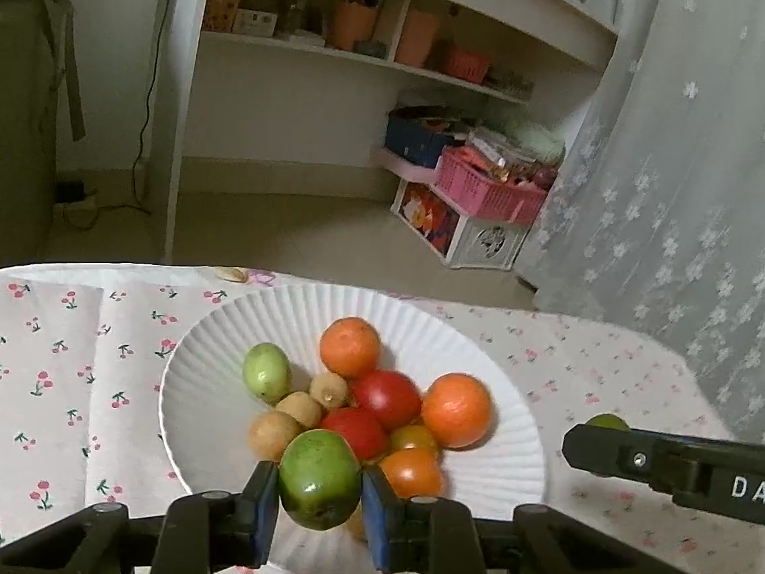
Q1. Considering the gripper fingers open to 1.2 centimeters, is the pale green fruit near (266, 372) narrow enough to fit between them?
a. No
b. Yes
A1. a

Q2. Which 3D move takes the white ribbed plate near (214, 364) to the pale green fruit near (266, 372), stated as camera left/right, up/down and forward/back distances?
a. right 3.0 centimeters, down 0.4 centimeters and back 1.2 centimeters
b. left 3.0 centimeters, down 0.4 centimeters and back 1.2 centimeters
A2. a

